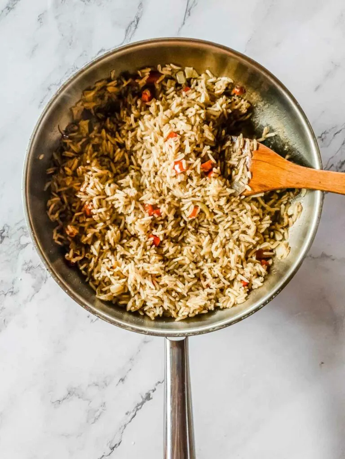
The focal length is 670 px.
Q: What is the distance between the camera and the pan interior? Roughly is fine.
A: 64 cm
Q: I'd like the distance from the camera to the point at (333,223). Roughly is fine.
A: 71 cm
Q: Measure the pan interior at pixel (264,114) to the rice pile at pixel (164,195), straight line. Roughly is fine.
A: 12 cm
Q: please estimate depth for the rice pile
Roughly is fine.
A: 63 cm
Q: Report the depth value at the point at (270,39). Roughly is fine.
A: 71 cm
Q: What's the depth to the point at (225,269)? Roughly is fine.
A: 64 cm
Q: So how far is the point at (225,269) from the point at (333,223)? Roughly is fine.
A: 15 cm
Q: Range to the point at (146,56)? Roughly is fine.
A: 62 cm
